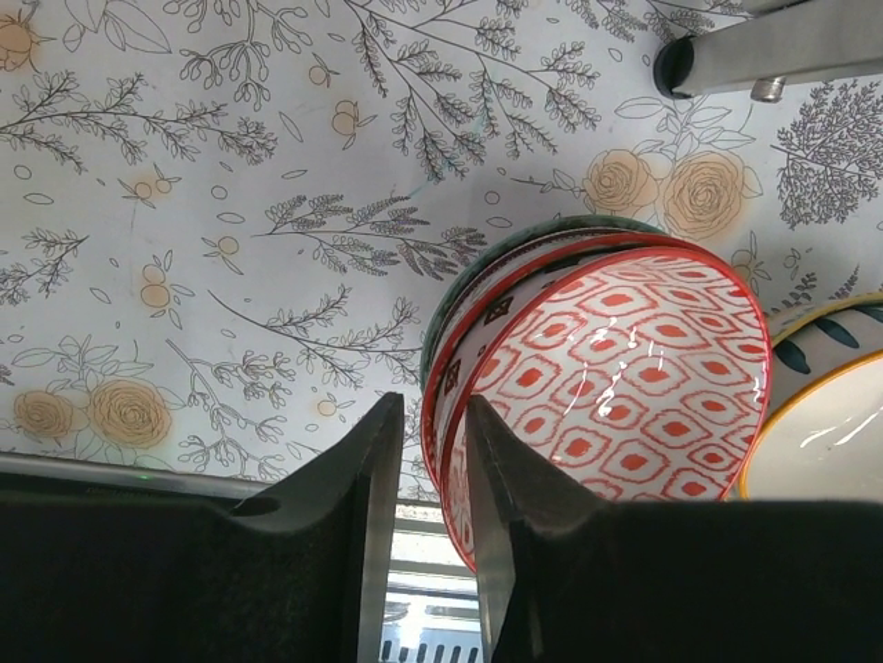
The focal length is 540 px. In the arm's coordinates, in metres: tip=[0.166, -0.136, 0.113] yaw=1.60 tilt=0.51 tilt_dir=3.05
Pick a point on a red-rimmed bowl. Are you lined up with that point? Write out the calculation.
Red-rimmed bowl: at (624, 365)
Where the gripper would land: (427, 378)
Error right in the picture ≈ 0.075 m
Error up in the picture ≈ -0.010 m, after correcting for the viewing angle (in raw pixels, the point is above the landing spot)
Picture right, in the arm's axes = (cos(yaw), sin(yaw)) = (cos(1.60), sin(1.60)) = (-0.029, 1.000)
Picture up, in the arm's axes = (-sin(yaw), cos(yaw)) = (-1.000, -0.029)
Move = error right × picture right + error up × picture up = 0.075 × (-0.029, 1.000) + (-0.010) × (-1.000, -0.029) = (0.008, 0.075) m
Target = tip + move = (0.166, -0.136) + (0.008, 0.075) = (0.174, -0.061) m
Length of the move = √(0.008² + 0.075²) = 0.075 m
Lined up (within 0.02 m)? 0.075 ≥ 0.02, so no
